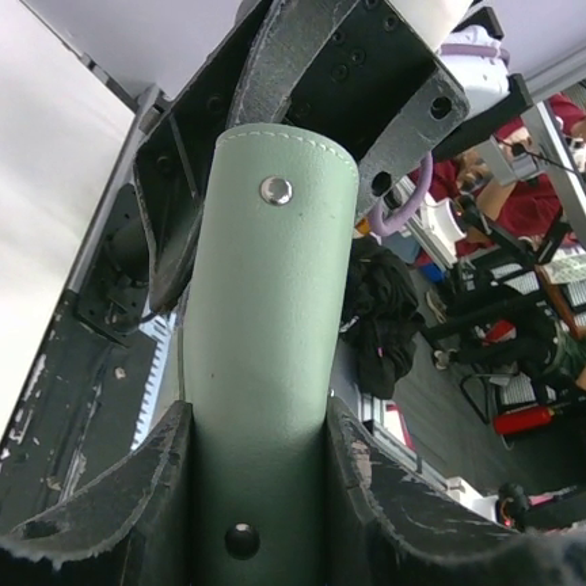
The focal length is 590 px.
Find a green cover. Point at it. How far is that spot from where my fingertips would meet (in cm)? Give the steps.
Where the fingertips would meet: pixel (259, 400), depth: about 14.9 cm
Green cover: pixel (267, 285), depth: about 12.1 cm
Ahead = object depth - fingertip depth = 12.1 - 14.9 = -2.8 cm
Right of the fingertips: about 0.2 cm
Down from the fingertips: about -2.7 cm
Straight-line distance = sqrt(ahead^2 + right^2 + down^2) = sqrt((-2.8)^2 + 0.2^2 + (-2.7)^2) = 3.9 cm
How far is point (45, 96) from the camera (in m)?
0.629
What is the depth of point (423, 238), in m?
1.502
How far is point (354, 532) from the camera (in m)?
0.087
